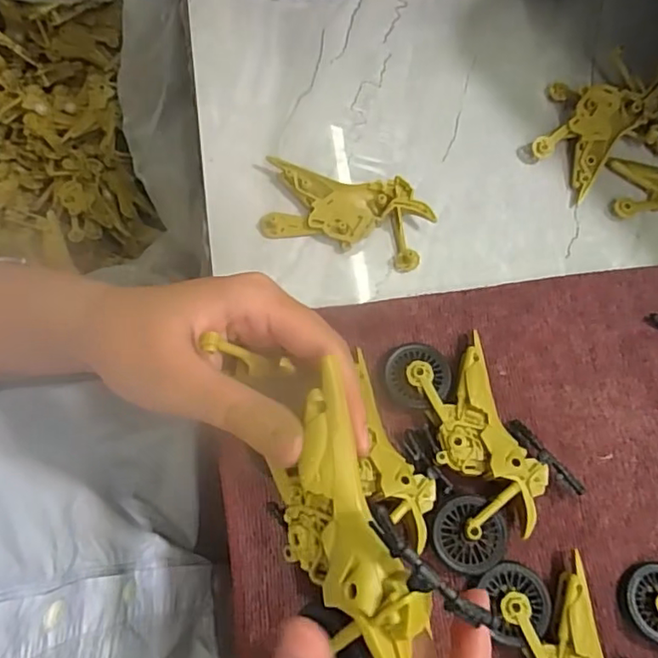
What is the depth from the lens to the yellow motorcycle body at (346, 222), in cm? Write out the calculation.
Opposite edges: (278, 177), (437, 219)
Physical span across the line of sight: about 10.0 cm
Span in the image = sqrt((437 - 278)^2 + (219 - 177)^2) = 164 px
Focal length: about 590 px
Distance = focal length * physical span / span in the image = 590 * 10.0 / 164 = 36.0 cm
